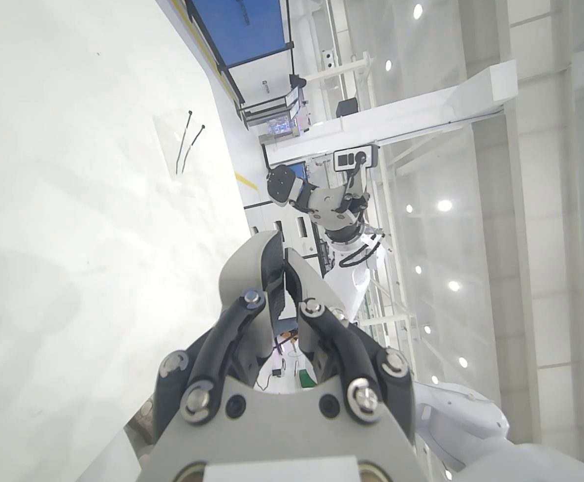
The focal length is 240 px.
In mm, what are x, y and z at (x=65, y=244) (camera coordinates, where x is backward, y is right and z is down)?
(-163, -176, 2)

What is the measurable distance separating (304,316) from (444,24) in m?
4.50

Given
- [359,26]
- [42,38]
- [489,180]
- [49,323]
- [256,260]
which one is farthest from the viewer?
[359,26]

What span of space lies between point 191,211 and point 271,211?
902 millimetres

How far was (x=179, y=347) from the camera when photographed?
0.26 meters

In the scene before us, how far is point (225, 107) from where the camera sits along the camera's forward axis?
2721mm

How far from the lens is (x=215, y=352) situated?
0.231ft

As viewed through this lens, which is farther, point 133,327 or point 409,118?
point 409,118

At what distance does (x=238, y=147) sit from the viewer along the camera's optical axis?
3.01 metres

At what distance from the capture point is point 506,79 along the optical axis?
2.47 meters

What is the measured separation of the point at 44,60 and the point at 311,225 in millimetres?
1156

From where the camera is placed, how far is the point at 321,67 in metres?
4.11

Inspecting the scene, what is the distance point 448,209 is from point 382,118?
1799 millimetres

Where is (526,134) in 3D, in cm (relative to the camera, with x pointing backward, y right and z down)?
(-259.0, 265.0, -121.4)

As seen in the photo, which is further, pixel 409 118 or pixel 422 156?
pixel 422 156

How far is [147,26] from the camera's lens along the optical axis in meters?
0.35

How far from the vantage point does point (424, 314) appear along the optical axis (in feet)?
15.22

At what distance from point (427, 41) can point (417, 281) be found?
3.98 metres

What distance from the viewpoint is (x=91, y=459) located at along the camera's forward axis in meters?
0.14

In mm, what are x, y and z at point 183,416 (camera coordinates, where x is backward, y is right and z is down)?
(-55, -28, 46)

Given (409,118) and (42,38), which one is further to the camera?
(409,118)

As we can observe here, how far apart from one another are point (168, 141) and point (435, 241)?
4658 millimetres

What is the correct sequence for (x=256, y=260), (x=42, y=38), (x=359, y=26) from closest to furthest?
(x=256, y=260) < (x=42, y=38) < (x=359, y=26)
